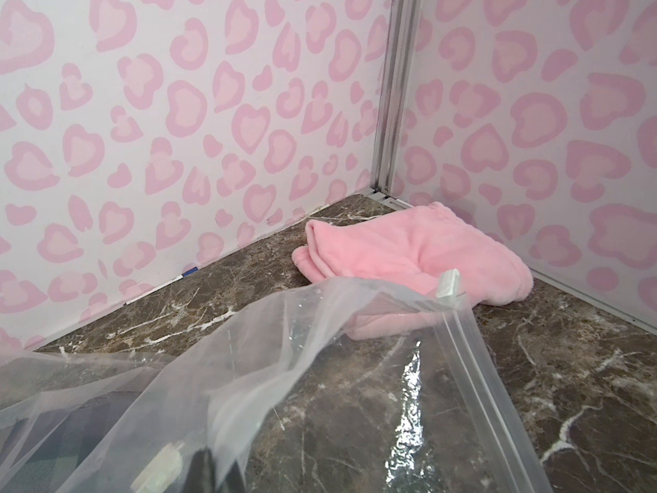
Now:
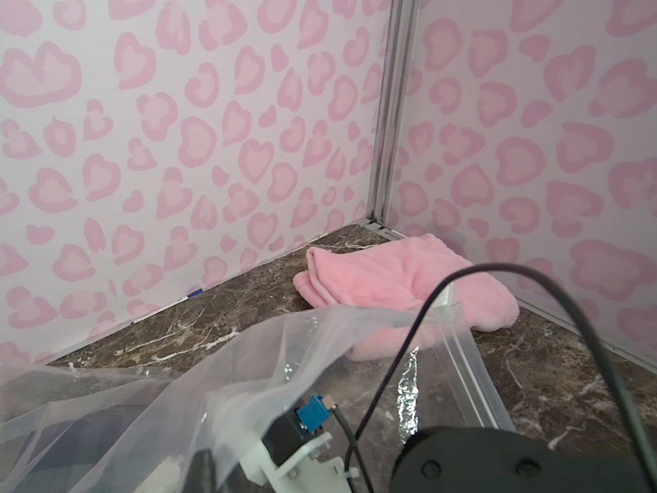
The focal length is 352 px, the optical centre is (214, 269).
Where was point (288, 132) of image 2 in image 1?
[285, 95]
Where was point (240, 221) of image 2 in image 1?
[235, 194]
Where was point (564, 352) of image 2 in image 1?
[581, 326]
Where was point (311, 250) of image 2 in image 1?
[310, 223]
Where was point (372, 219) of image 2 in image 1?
[376, 188]
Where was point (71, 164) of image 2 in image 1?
[49, 136]
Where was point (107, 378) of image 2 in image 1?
[98, 363]
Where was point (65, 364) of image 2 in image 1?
[56, 349]
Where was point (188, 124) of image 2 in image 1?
[176, 89]
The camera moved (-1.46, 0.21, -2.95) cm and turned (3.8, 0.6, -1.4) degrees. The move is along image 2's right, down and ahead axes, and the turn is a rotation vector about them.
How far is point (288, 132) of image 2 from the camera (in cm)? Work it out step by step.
Same point in image 1: (285, 95)
Lens distortion: small, but non-square pixels can throw off triangulation
Depth by eye ≈ 63.1 cm
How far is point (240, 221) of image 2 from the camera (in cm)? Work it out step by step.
Same point in image 1: (235, 194)
Lens distortion: small
With the camera's turn undone = (235, 194) rotated by (-3.8, -0.6, 1.4) degrees = (233, 219)
Parallax in x = 233 − 240 = -7 px, too small to triangulate
Depth by eye ≈ 66.7 cm
